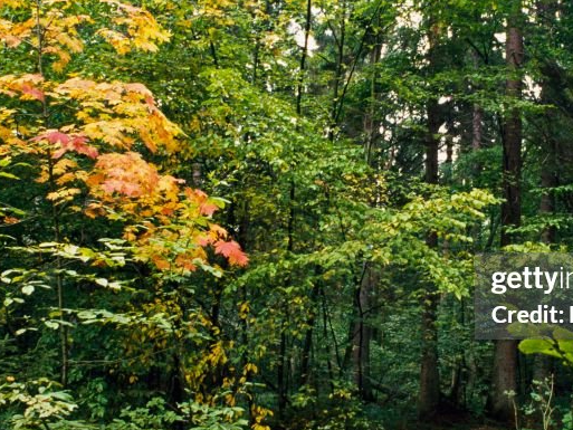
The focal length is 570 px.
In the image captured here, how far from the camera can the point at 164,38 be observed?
429cm

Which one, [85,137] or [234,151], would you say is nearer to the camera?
[85,137]

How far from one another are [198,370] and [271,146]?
213 cm

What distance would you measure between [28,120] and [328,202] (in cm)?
300

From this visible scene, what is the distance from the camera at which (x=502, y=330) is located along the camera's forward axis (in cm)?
977

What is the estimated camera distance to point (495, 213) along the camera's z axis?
15215mm

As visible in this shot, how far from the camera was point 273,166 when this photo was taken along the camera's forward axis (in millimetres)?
5732

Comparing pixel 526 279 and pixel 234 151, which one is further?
pixel 526 279

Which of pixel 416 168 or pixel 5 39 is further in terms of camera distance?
pixel 416 168

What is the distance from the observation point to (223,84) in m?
5.56

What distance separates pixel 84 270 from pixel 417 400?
9.88 metres

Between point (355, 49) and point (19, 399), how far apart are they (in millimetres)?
7801

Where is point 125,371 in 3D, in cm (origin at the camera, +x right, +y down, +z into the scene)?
(-153, 150, 598)

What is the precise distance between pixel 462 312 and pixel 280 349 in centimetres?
903

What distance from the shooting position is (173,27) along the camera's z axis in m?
5.97

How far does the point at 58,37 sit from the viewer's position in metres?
4.26

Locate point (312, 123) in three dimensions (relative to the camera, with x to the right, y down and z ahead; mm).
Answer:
(284, -968, 5971)

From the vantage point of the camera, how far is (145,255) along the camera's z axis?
379 centimetres

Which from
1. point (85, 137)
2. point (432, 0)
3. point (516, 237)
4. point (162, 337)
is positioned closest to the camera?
point (85, 137)

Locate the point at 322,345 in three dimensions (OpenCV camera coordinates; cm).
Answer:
(58, 196, 883)

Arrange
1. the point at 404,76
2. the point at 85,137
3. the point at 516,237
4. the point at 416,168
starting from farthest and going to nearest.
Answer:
the point at 416,168 → the point at 516,237 → the point at 404,76 → the point at 85,137

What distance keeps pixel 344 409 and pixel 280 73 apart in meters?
4.01

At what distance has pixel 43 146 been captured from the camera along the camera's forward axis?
13.2 ft
